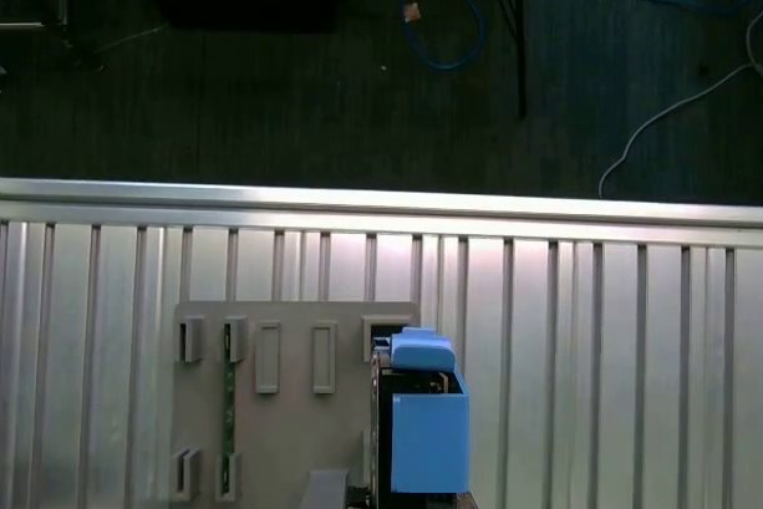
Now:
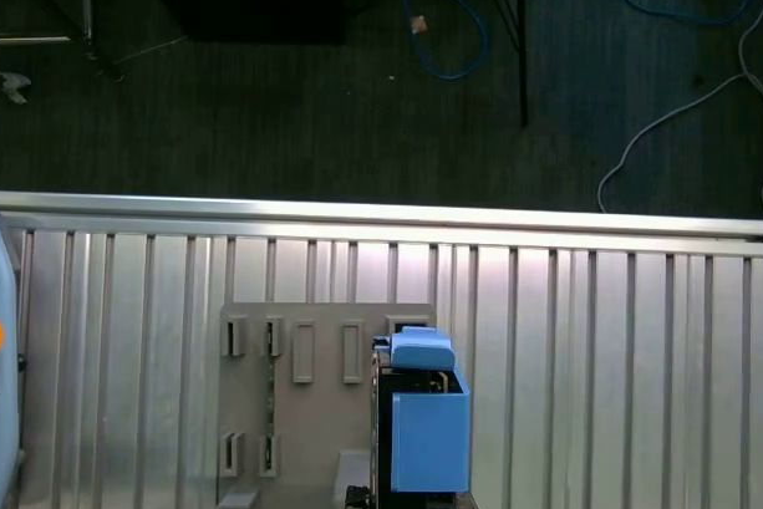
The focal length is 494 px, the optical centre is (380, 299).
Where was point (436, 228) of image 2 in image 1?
[420, 217]
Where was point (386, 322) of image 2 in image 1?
[361, 324]
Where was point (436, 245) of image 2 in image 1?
[420, 236]
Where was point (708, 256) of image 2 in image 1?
[729, 249]
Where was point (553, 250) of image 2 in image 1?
[553, 242]
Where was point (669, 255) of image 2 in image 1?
[684, 247]
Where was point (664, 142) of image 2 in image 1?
[668, 135]
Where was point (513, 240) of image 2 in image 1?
[508, 231]
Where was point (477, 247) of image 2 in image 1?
[467, 238]
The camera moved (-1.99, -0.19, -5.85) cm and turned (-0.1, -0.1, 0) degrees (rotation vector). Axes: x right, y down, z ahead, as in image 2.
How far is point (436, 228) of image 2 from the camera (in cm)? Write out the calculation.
Same point in image 1: (420, 217)
Lens distortion: small
With the camera's turn undone = (420, 217) rotated by (0.1, 0.1, 0) degrees = (421, 216)
Shift in x = 421 - 436 = -15 px
Pixels from centre = 421 - 380 = 41 px
Depth = (focal length * move right - pixels from centre * move ahead) / shift = (494 * (-1.99) - 41 * (-5.85)) / (-15) = (-983.06 - (-239.85)) / (-15) = -743.21 / (-15) = 49.5 cm
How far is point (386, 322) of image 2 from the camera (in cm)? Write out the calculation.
Same point in image 1: (361, 324)
Lens distortion: small
With the camera's turn undone = (361, 324) rotated by (0.1, 0.1, 0) degrees = (362, 323)
Shift in x = 362 - 386 = -24 px
Pixels from centre = 362 - 380 = -18 px
Depth = (focal length * move right - pixels from centre * move ahead) / shift = (494 * (-1.99) - (-18) * (-5.85)) / (-24) = (-983.06 - 105.3) / (-24) = -1088.36 / (-24) = 45.3 cm
